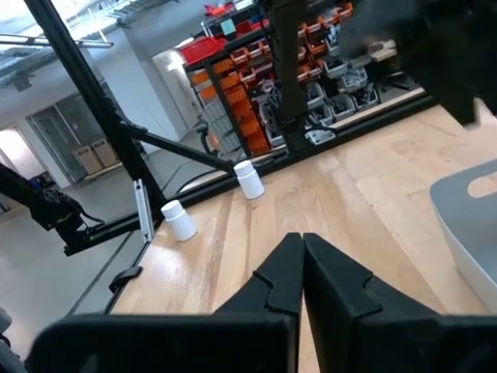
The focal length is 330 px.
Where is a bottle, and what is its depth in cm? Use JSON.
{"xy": [178, 219], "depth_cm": 62.4}
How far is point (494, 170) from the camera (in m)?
0.297
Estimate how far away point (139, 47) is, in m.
5.074
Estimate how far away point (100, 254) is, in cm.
328.1
